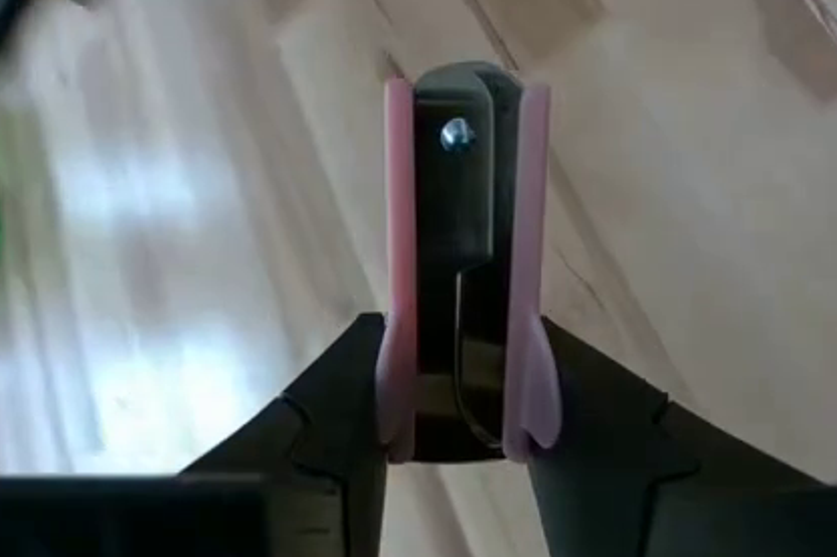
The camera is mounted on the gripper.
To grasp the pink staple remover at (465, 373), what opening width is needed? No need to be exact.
About 19 millimetres, judging by the image.
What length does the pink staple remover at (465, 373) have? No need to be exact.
About 54 millimetres.
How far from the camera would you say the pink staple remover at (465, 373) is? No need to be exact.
Close to 88 millimetres.
